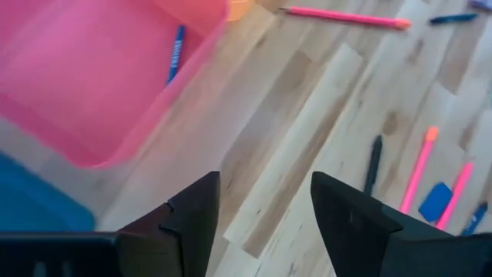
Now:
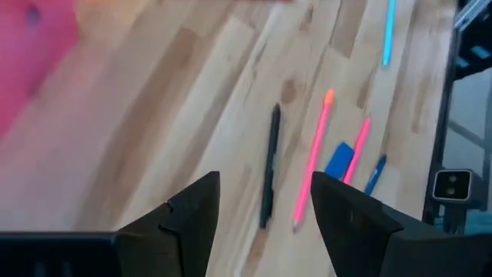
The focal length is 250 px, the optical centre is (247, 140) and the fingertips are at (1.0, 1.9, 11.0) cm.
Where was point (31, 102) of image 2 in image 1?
[170, 112]
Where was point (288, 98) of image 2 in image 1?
[390, 131]
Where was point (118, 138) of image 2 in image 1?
[234, 148]
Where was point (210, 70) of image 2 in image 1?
[319, 95]
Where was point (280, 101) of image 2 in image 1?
[382, 133]
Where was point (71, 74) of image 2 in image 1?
[202, 88]
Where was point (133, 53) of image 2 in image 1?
[253, 72]
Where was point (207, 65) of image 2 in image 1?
[317, 89]
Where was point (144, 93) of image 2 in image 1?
[259, 111]
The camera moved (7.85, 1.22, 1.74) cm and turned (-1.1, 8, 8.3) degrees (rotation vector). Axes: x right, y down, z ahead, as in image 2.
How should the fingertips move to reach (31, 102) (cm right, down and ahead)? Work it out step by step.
In image 1: (170, 112)
Lens distortion: small
With the camera's turn undone = (170, 112) rotated by (1.1, -8, -8.3) degrees = (126, 120)
Shift in x = 126 - 31 = 95 px
Pixels from centre = 126 - 247 = -121 px
Depth = (focal length · move right - pixels from centre · move ahead) / shift = (250 · 7.85 - (-121) · 1.74) / 95 = (1962.5 - (-210.54)) / 95 = 2173.04 / 95 = 22.9 cm
Right of the camera ≈ -20.1 cm
Down from the camera ≈ -3.5 cm
Offset = (right, down, depth) - fingertips = (-20.1, -3.5, 22.9) - (1.0, 1.9, 11.0) = (-21.1, -5.4, 11.9) cm
Between the fingers? no
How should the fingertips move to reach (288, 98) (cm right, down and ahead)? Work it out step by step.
In image 1: (390, 131)
Lens distortion: small
With the camera's turn undone = (390, 131) rotated by (1.1, -8, -8.3) degrees = (344, 110)
Shift in x = 344 - 288 = 56 px
Pixels from centre = 344 - 247 = 97 px
Depth = (focal length · move right - pixels from centre · move ahead) / shift = (250 · 7.85 - 97 · 1.74) / 56 = (1962.5 - 168.78) / 56 = 1793.72 / 56 = 32.0 cm
Right of the camera = (x - centre x) · depth / focal length = (288 - 247) · 32.0 / 250 = 5.2 cm
Down from the camera = (y - centre y) · depth / focal length = (98 - 140) · 32.0 / 250 = -5.4 cm
Offset = (right, down, depth) - fingertips = (5.2, -5.4, 32.0) - (1.0, 1.9, 11.0) = (4.2, -7.3, 21.0) cm
Between the fingers? no
